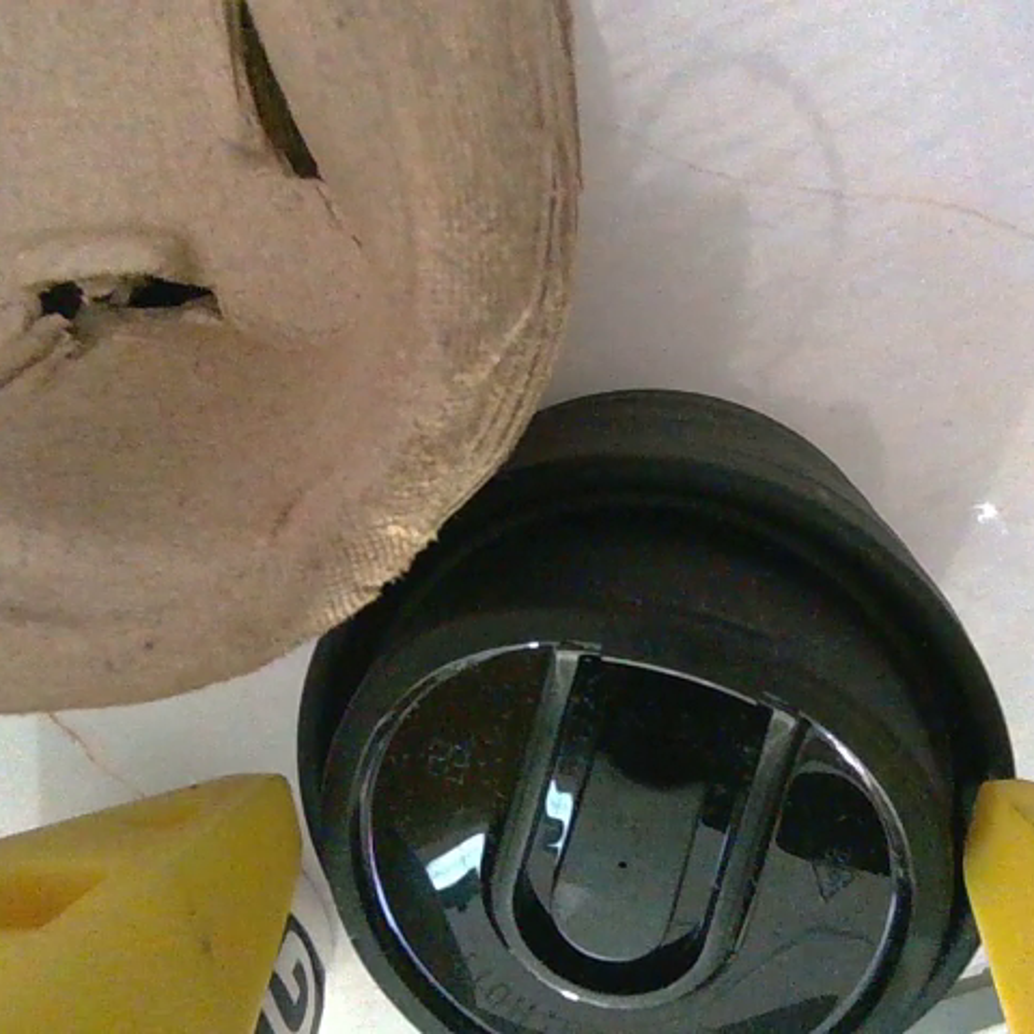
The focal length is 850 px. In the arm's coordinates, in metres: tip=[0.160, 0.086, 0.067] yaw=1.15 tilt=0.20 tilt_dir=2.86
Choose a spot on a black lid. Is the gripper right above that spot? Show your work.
Black lid: at (627, 828)
Going straight down, the gripper lands at: (634, 819)
Error right in the image ~ 0.000 m
Error up in the image ~ 0.001 m
Image right, in the arm's axes = (cos(yaw), sin(yaw)) = (cos(1.15), sin(1.15)) = (0.408, 0.913)
Image up, in the arm's axes = (-sin(yaw), cos(yaw)) = (-0.913, 0.408)
Move = error right * image right + error up * image up = 0.000 * (0.408, 0.913) + 0.001 * (-0.913, 0.408) = (-0.001, 0.000) m
Target = tip + move = (0.160, 0.086) + (-0.001, 0.000) = (0.159, 0.086) m
Length of the move = sqrt((-0.001)**2 + 0.000**2) = 0.001 m
Lined up (within 0.02 m)? 0.001 < 0.02, so yes
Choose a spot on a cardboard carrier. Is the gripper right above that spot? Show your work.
Cardboard carrier: at (220, 324)
Going straight down, the gripper lands at: (634, 819)
Error right in the image ~ -0.046 m
Error up in the image ~ 0.053 m
Image right, in the arm's axes = (cos(yaw), sin(yaw)) = (cos(1.15), sin(1.15)) = (0.408, 0.913)
Image up, in the arm's axes = (-sin(yaw), cos(yaw)) = (-0.913, 0.408)
Move = error right * image right + error up * image up = -0.046 * (0.408, 0.913) + 0.053 * (-0.913, 0.408) = (-0.067, -0.020) m
Target = tip + move = (0.160, 0.086) + (-0.067, -0.020) = (0.093, 0.066) m
Length of the move = sqrt((-0.067)**2 + (-0.020)**2) = 0.070 m
Lined up (within 0.02 m)? 0.070 >= 0.02, so no
